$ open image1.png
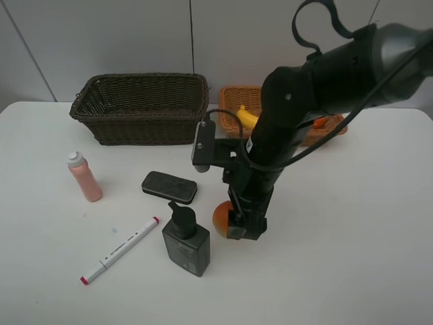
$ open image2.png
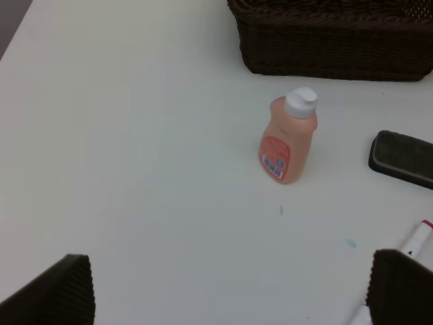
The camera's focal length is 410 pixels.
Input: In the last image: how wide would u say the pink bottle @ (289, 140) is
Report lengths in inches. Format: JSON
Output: {"answer_in": 2}
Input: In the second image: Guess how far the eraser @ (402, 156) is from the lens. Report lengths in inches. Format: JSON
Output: {"answer_in": 17}
